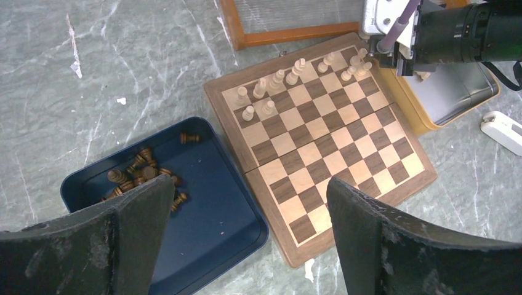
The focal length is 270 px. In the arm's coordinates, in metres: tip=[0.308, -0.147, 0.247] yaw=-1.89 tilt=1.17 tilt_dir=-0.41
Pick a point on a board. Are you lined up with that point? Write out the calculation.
Board: at (334, 132)
Where the gripper would land if lowered vertically: (219, 205)
Gap right in the image ≈ 0.169 m
Gap up in the image ≈ 0.113 m
Image right, in the arm's axes = (cos(yaw), sin(yaw)) = (cos(-1.89), sin(-1.89)) = (-0.314, -0.949)
Image up, in the arm's axes = (-sin(yaw), cos(yaw)) = (0.949, -0.314)
Move = gap right · image right + gap up · image up = 0.169 · (-0.314, -0.949) + 0.113 · (0.949, -0.314) = (0.054, -0.196) m
New position = tip + move = (0.308, -0.147) + (0.054, -0.196) = (0.362, -0.343) m
Distance to move = √(0.054² + (-0.196)²) = 0.203 m
Lined up (within 0.02 m)? 0.203 ≥ 0.02, so no
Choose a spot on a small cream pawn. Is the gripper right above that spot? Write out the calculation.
Small cream pawn: at (260, 89)
Where the gripper would land if lowered vertically: (219, 205)
Gap right in the image ≈ 0.045 m
Gap up in the image ≈ 0.159 m
Image right, in the arm's axes = (cos(yaw), sin(yaw)) = (cos(-1.89), sin(-1.89)) = (-0.314, -0.949)
Image up, in the arm's axes = (-sin(yaw), cos(yaw)) = (0.949, -0.314)
Move = gap right · image right + gap up · image up = 0.045 · (-0.314, -0.949) + 0.159 · (0.949, -0.314) = (0.137, -0.093) m
New position = tip + move = (0.308, -0.147) + (0.137, -0.093) = (0.445, -0.240) m
Distance to move = √(0.137² + (-0.093)²) = 0.166 m
Lined up (within 0.02 m)? 0.166 ≥ 0.02, so no
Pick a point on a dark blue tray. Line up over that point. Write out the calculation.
Dark blue tray: at (216, 232)
Where the gripper would land if lowered vertically: (219, 205)
Gap right in the image ≈ -0.003 m
Gap up in the image ≈ -0.036 m
Image right, in the arm's axes = (cos(yaw), sin(yaw)) = (cos(-1.89), sin(-1.89)) = (-0.314, -0.949)
Image up, in the arm's axes = (-sin(yaw), cos(yaw)) = (0.949, -0.314)
Move = gap right · image right + gap up · image up = -0.003 · (-0.314, -0.949) + (-0.036) · (0.949, -0.314) = (-0.033, 0.014) m
New position = tip + move = (0.308, -0.147) + (-0.033, 0.014) = (0.275, -0.133) m
Distance to move = √((-0.033)² + 0.014²) = 0.036 m
Lined up before moving (within 0.02 m)? 0.036 ≥ 0.02, so no
